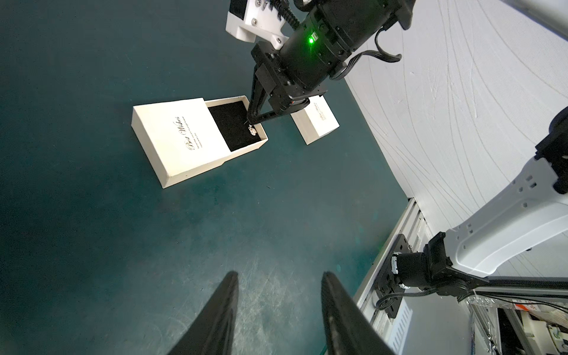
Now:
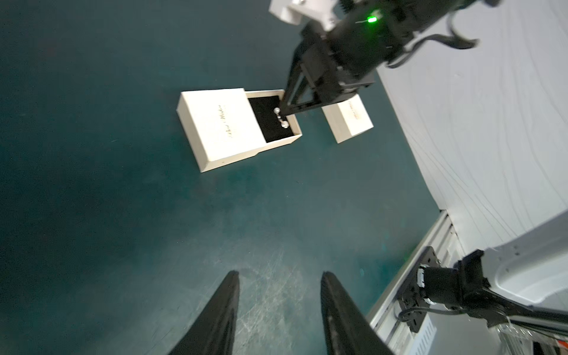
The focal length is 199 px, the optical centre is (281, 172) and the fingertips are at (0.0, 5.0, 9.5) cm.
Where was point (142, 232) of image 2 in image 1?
[96, 260]
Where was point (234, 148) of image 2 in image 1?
[196, 160]
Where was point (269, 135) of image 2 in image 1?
[234, 142]
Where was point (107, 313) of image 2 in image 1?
out of view
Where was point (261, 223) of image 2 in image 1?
[233, 234]
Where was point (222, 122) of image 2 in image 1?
[182, 134]
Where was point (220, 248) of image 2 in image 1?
[189, 265]
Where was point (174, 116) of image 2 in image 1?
[128, 131]
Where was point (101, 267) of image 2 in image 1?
[48, 306]
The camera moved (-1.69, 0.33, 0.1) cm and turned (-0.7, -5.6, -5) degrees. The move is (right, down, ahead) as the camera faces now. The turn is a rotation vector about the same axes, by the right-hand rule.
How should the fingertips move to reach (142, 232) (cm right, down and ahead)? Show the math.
In image 1: (96, 260)
Lens distortion: small
Without the rotation = (96, 260) rotated by (0.7, 5.6, 5) degrees = (124, 236)
Disparity in x = 124 − 142 = -18 px
Pixels from centre = 124 − 281 = -157 px
Depth = (focal length × move right − pixels from centre × move ahead) / disparity = (199 × (-1.69) − (-157) × 0.1) / (-18) = (-336.31 − (-15.7)) / (-18) = -320.61 / (-18) = 17.8 cm
Right of the camera ≈ -12.4 cm
Down from the camera ≈ 5.1 cm
Offset = (right, down, depth) − fingertips = (-12.4, 5.1, 17.8) − (0.0, 5.0, 9.5) = (-12.4, 0.1, 8.3) cm
Would closing now pinch that exact spot? no
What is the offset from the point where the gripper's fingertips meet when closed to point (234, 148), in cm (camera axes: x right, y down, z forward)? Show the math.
In image 1: (196, 160)
Lens distortion: small
Without the rotation = (196, 160) rotated by (0.7, 5.6, 5) degrees = (219, 152)
Disparity in x = 219 − 234 = -15 px
Pixels from centre = 219 − 281 = -62 px
Depth = (focal length × move right − pixels from centre × move ahead) / disparity = (199 × (-1.69) − (-62) × 0.1) / (-15) = (-336.31 − (-6.2)) / (-15) = -330.11 / (-15) = 22.0 cm
Right of the camera ≈ -5.1 cm
Down from the camera ≈ -2.5 cm
Offset = (right, down, depth) − fingertips = (-5.1, -2.5, 22.0) − (0.0, 5.0, 9.5) = (-5.1, -7.5, 12.5) cm
Would closing now pinch that exact spot? no
